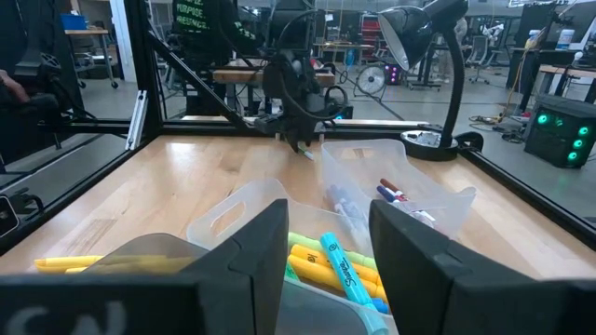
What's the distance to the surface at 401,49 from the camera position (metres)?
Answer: Around 0.465 metres.
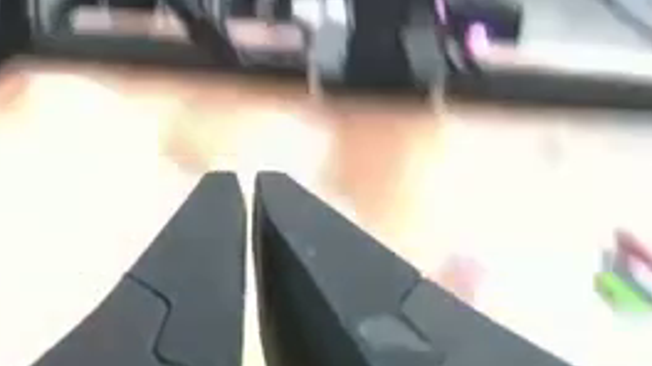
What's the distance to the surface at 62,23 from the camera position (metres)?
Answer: Around 0.767 metres.
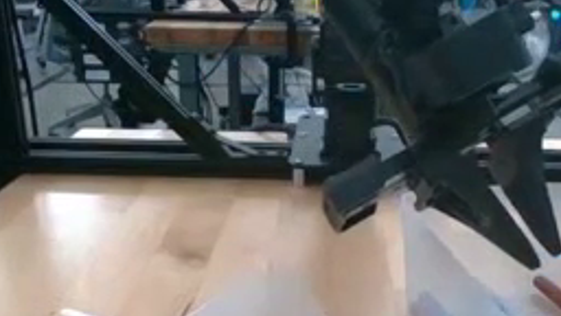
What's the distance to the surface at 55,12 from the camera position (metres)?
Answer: Around 0.732 metres.
